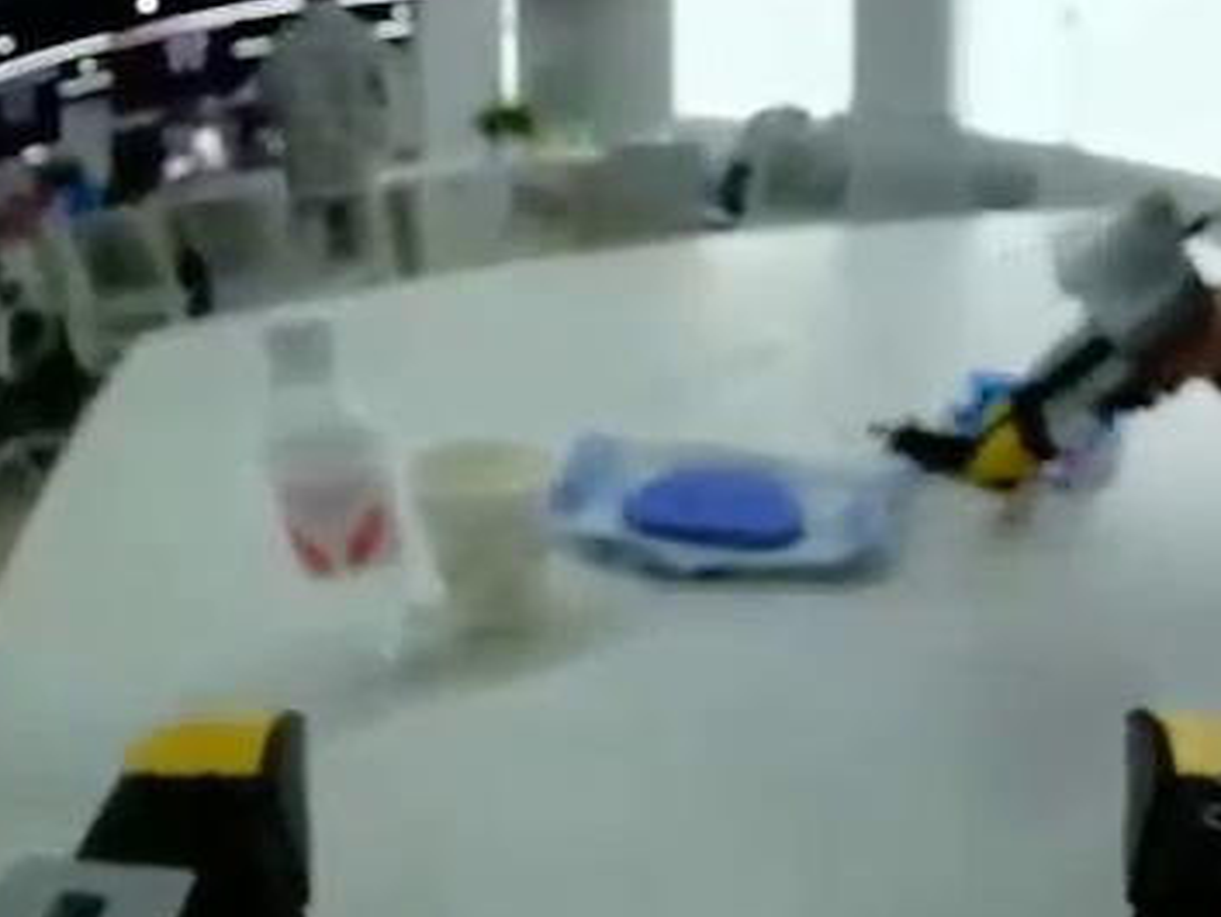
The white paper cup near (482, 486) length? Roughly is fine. Approx. 98 mm.
